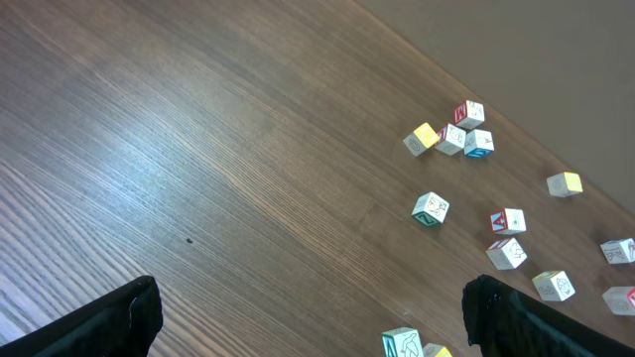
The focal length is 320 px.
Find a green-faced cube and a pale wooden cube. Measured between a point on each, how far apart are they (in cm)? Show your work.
Green-faced cube: pixel (433, 206), depth ~ 40.5 cm
Pale wooden cube: pixel (506, 253), depth ~ 41.3 cm
Offset across the image ~ 11.6 cm
Depth offset = 41.3 - 40.5 = 0.8 cm
Total distance = sqrt(offset across the image**2 + depth offset**2) = sqrt(11.6**2 + 0.8**2) = 11.6 cm
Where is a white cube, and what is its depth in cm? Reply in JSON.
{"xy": [552, 283], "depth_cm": 41.7}
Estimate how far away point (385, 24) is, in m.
0.54
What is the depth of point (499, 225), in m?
0.44
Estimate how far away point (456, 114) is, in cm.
50.0
